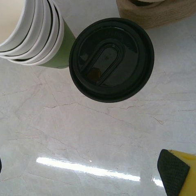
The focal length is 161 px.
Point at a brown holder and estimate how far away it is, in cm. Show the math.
Position in the image: (160, 12)
Edges: (119, 14), (191, 14)
Size in the image = 191 − 119 = 72 px
True size ≈ 8.5 cm
Depth = focal length × true size ÷ size in the image = 161 × 8.5 ÷ 72 = 19.0 cm
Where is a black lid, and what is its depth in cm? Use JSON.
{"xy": [111, 59], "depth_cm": 15.7}
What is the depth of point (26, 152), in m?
0.334
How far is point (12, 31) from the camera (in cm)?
14.3
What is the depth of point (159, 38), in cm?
25.0
